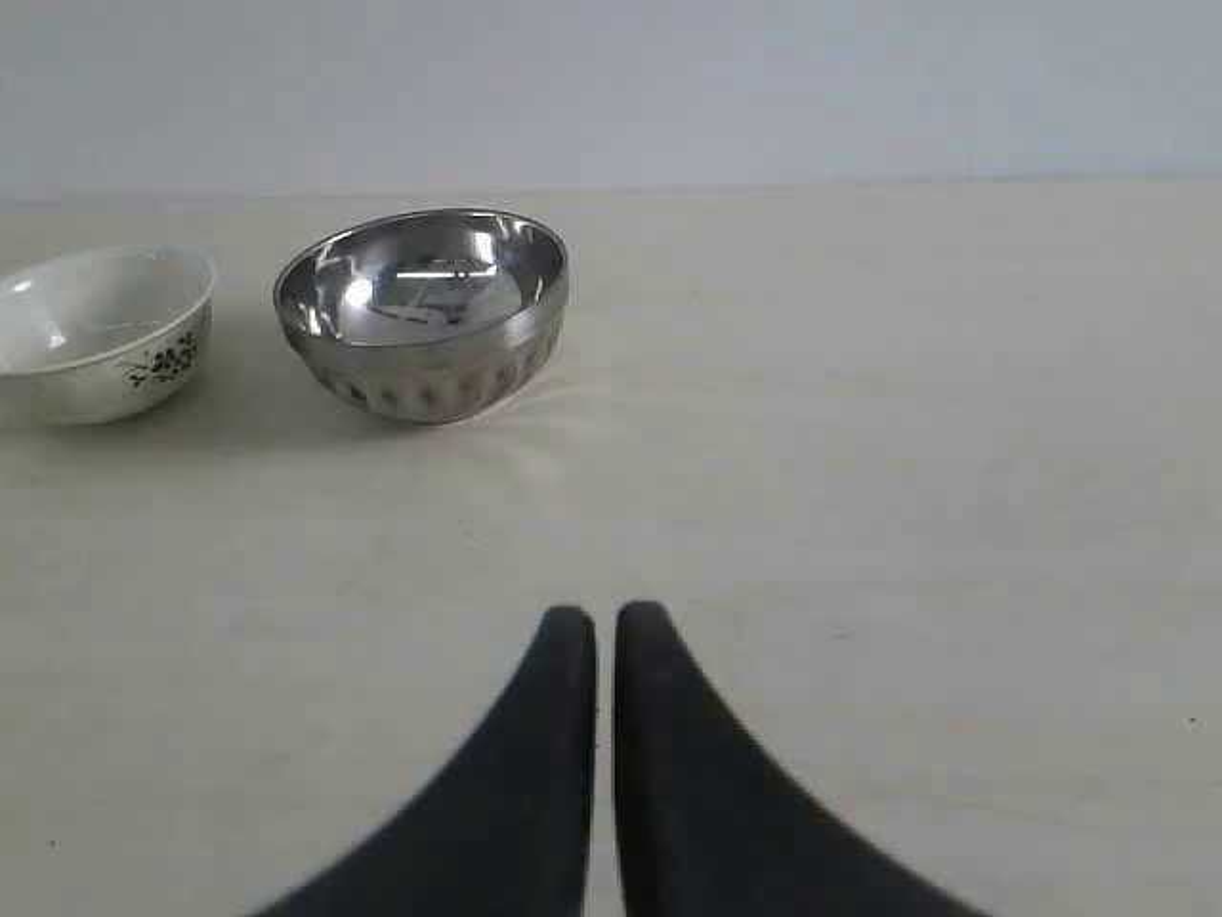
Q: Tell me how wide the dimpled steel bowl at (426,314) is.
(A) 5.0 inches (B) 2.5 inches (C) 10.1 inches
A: (A) 5.0 inches
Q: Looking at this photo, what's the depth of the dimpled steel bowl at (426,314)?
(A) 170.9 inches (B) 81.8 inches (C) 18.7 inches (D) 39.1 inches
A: (C) 18.7 inches
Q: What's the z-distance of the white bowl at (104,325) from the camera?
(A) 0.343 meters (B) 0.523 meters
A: (B) 0.523 meters
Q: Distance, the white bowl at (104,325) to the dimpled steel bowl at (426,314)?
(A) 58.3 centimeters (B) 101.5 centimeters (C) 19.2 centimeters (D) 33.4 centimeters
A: (C) 19.2 centimeters
